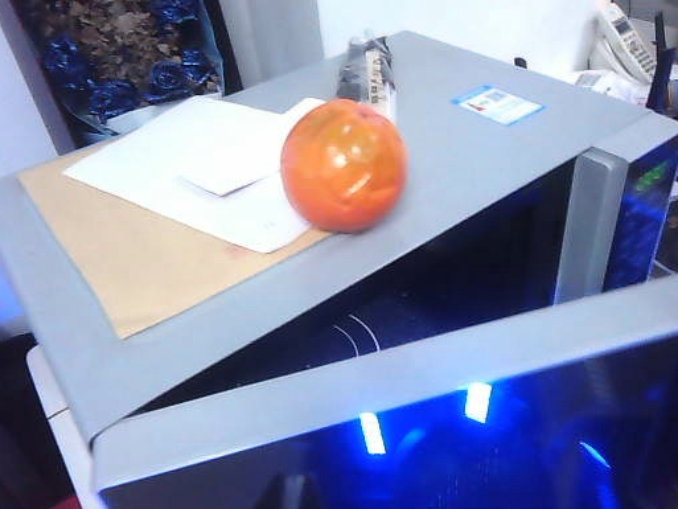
[request] The small shiny orange: still ahead of the fingertips after they advance 100 millimeters in the direction they face?
[reply] yep
[request] Give the horizontal offset in the image from the fingertips to the small shiny orange. (in millimetres) Leave out the unit. Use signs: + is right.
[reply] 3
